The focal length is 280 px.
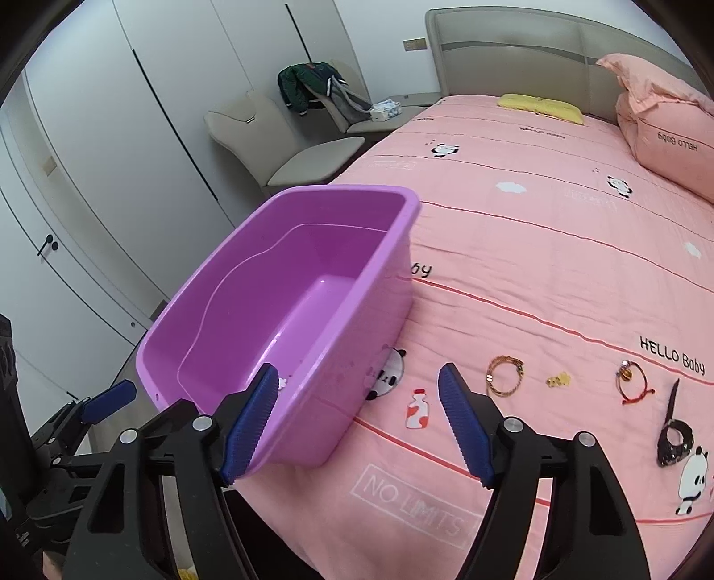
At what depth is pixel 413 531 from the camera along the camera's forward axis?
0.225 meters

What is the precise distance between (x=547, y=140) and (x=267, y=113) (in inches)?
49.49

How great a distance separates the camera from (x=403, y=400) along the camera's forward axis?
13.22 inches

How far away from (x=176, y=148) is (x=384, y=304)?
4.109 ft

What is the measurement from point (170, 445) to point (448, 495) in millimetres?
295

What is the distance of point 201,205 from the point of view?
3.649 ft

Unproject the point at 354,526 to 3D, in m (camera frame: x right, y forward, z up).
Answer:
(-0.005, 0.246, -0.262)

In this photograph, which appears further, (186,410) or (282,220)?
(282,220)

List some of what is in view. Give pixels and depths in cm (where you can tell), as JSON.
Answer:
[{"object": "bed", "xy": [536, 268], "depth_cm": 40.2}, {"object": "gold bracelet", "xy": [504, 374]}, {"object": "red cord bracelet", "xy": [632, 383]}]

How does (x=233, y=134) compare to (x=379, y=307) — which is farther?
(x=233, y=134)

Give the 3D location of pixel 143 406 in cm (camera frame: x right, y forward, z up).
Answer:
(-117.6, 107.9, -55.6)

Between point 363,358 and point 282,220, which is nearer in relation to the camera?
point 363,358

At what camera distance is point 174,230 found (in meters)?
1.048

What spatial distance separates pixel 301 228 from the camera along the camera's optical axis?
0.448m

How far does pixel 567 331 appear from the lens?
318mm

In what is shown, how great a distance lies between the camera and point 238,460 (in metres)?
0.068

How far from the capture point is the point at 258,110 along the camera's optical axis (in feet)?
3.390

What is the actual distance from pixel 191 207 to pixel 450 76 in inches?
64.56
